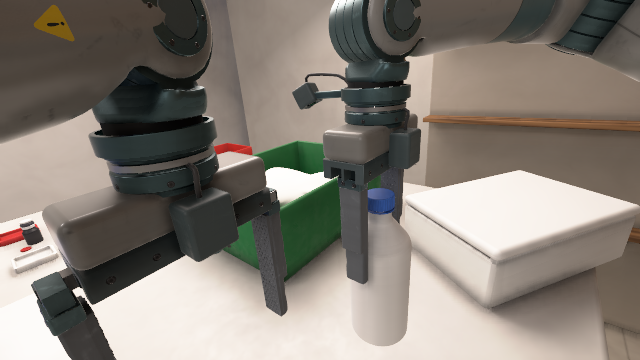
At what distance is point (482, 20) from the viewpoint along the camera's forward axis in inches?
11.10

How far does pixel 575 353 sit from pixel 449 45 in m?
0.583

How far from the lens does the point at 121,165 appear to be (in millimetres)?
157

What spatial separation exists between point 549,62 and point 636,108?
36.0 centimetres

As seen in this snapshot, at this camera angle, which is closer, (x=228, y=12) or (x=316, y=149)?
(x=316, y=149)

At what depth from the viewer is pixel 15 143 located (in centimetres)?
202.2

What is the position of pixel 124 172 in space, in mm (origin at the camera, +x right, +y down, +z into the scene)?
(-110, -4, 157)

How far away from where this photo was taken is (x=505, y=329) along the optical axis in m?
0.547

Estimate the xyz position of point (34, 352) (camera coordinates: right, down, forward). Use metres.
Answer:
(-0.565, 0.341, 0.555)

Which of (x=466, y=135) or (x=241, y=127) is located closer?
(x=466, y=135)

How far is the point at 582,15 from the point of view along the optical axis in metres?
0.348

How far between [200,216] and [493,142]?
1.633 meters

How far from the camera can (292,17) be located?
240.0 centimetres

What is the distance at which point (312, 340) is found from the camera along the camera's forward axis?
55.5 centimetres

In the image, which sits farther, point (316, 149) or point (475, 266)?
point (316, 149)

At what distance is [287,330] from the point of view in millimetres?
581

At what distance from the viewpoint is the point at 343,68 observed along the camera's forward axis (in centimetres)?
225.2

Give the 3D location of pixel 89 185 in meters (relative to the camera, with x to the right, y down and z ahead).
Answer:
(-1.973, 0.047, 2.399)

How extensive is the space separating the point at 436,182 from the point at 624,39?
56.97 inches

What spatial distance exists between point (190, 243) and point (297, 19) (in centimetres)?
261.7

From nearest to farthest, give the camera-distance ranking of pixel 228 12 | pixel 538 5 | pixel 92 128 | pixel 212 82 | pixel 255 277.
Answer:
pixel 538 5 < pixel 255 277 < pixel 92 128 < pixel 228 12 < pixel 212 82

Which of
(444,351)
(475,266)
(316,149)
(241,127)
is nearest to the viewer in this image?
(444,351)

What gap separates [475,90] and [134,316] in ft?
5.403
